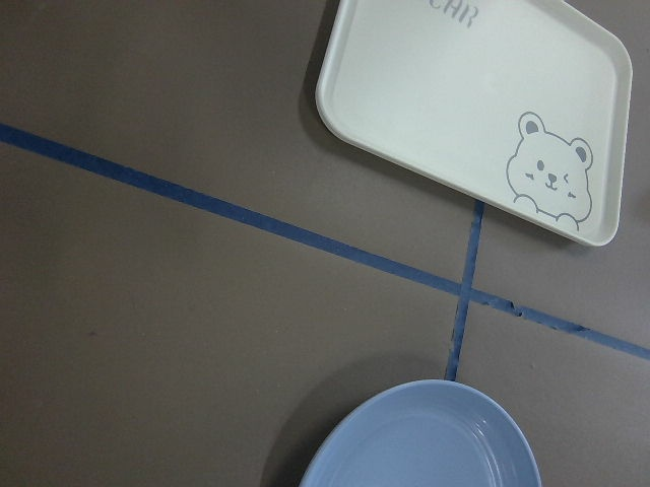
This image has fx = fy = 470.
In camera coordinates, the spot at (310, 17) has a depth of three hundred forty-six millimetres.
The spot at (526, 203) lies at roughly four hundred seven millimetres from the camera.
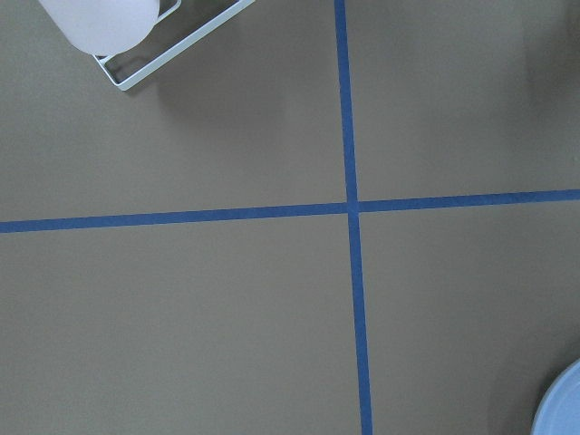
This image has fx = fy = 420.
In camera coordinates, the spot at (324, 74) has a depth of three hundred eighty-six millimetres.
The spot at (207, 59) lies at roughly three hundred eighty-seven millimetres from the camera.
